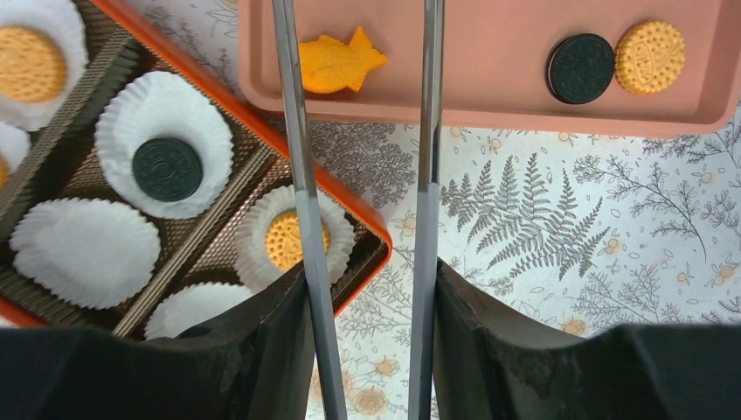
Question: Is the fish-shaped cookie at (338, 63) within 2 inches of the gripper's line of approach? Write 1 for yes and 0 for no.
Answer: 1

Question: In 3D, how far are the fingertips from the round orange cookie at (649, 60)? Give it in inches. No need to be exact.
Answer: About 10 inches.

Question: Please say distance from gripper finger tip until the white paper liner at (83, 241). Give it in inches. No need to be exact.
Answer: About 10 inches.

Question: Along the approach axis, how far is the fish-shaped cookie at (338, 63) ahead of the jaws? Give it in inches. No need to be exact.
Answer: About 6 inches.

Question: whats the distance to the tray at (502, 34) from the gripper fingers
Give it in inches. No need to be exact.
Answer: About 8 inches.

